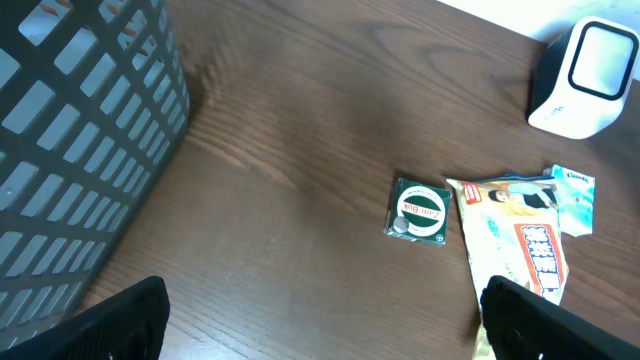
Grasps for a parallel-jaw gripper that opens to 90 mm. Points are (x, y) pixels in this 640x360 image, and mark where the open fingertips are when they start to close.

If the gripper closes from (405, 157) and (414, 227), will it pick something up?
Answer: No

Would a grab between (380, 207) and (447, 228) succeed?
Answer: Yes

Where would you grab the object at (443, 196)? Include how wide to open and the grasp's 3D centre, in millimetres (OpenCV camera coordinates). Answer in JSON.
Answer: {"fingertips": [[410, 176], [416, 252]], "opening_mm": 89, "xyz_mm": [105, 37, 376]}

